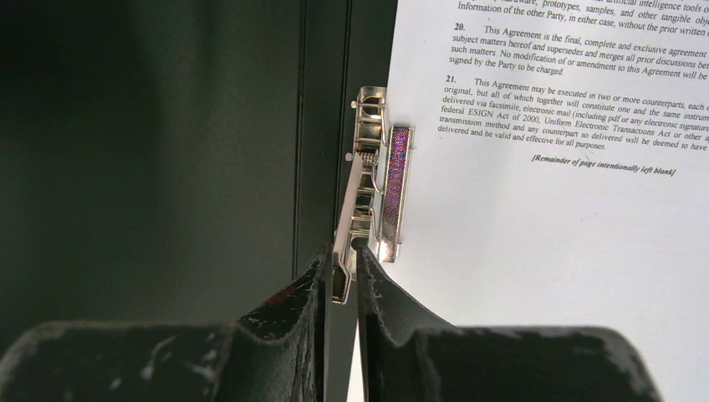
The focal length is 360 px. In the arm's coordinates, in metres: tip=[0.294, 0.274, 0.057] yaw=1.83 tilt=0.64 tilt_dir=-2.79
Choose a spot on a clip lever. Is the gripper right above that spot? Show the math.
Clip lever: pixel (347, 211)
Where the gripper would land: (349, 234)
Error right in the picture ≈ -0.001 m
Error up in the picture ≈ 0.011 m
Picture right, in the arm's axes = (cos(yaw), sin(yaw)) = (cos(1.83), sin(1.83)) = (-0.256, 0.967)
Picture up, in the arm's axes = (-sin(yaw), cos(yaw)) = (-0.967, -0.256)
Move = error right × picture right + error up × picture up = -0.001 × (-0.256, 0.967) + 0.011 × (-0.967, -0.256) = (-0.010, -0.004) m
New position = tip + move = (0.294, 0.274) + (-0.010, -0.004) = (0.284, 0.270) m
Length of the move = √((-0.010)² + (-0.004)²) = 0.011 m
Lined up (within 0.02 m)? 0.011 < 0.02, so yes
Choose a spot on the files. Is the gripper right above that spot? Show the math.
Files: pixel (543, 251)
Where the gripper would land: (349, 234)
Error right in the picture ≈ 0.098 m
Error up in the picture ≈ -0.010 m
Picture right, in the arm's axes = (cos(yaw), sin(yaw)) = (cos(1.83), sin(1.83)) = (-0.256, 0.967)
Picture up, in the arm's axes = (-sin(yaw), cos(yaw)) = (-0.967, -0.256)
Move = error right × picture right + error up × picture up = 0.098 × (-0.256, 0.967) + (-0.010) × (-0.967, -0.256) = (-0.015, 0.097) m
New position = tip + move = (0.294, 0.274) + (-0.015, 0.097) = (0.279, 0.371) m
Length of the move = √((-0.015)² + 0.097²) = 0.098 m
Lined up (within 0.02 m)? 0.098 ≥ 0.02, so no
